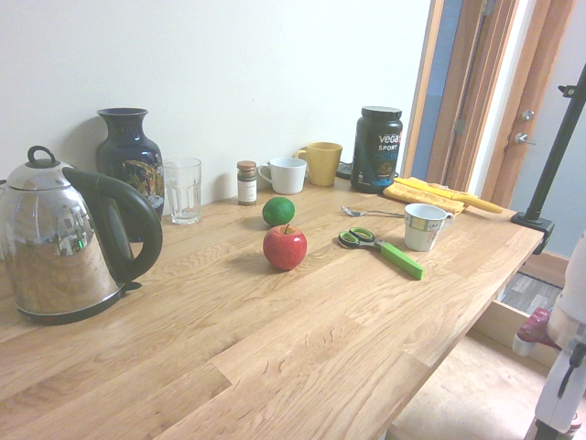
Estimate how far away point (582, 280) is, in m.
0.43
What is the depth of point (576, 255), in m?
0.45
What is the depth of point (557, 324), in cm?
47.1
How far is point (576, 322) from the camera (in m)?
0.45
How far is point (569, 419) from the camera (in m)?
0.42
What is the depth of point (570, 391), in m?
0.42
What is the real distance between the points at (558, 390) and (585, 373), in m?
0.04
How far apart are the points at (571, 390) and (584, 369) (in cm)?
3.8
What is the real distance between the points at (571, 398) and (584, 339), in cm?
7.3
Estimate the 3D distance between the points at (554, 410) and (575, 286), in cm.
15.1
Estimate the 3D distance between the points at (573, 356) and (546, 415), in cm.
8.0
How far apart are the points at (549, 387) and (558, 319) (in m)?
0.09
